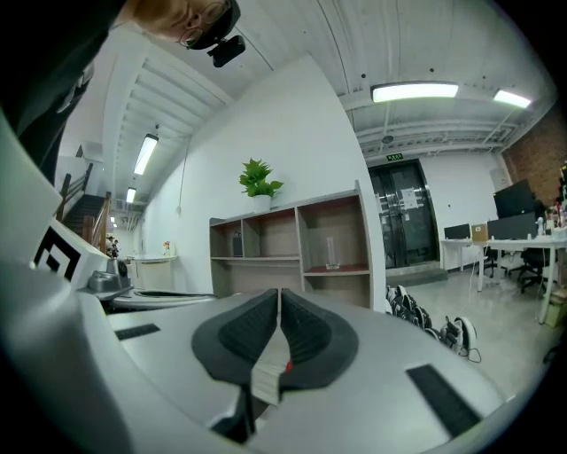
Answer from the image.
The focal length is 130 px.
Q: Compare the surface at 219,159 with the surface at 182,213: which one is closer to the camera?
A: surface at 219,159
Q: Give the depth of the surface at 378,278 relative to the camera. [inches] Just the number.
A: 18.6
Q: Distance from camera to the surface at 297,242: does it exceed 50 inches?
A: Nope
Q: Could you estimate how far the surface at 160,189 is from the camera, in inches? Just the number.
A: 86.0
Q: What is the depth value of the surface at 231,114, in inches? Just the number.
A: 44.4
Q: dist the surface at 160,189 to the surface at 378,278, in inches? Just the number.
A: 140.3
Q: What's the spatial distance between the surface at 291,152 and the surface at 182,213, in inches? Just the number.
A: 57.0
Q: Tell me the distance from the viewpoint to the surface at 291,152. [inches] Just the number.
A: 28.7
